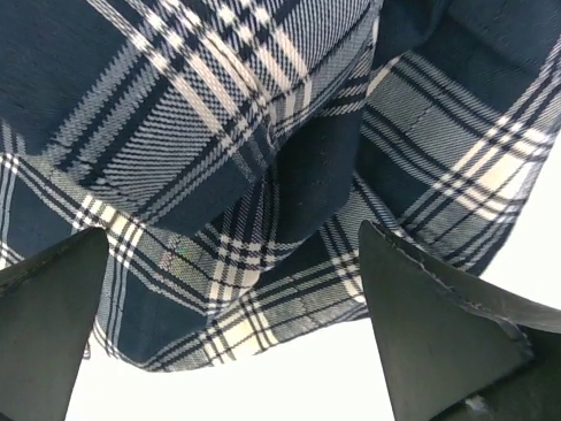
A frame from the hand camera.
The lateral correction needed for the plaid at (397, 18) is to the right.
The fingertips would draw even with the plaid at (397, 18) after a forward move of 74 millimeters.
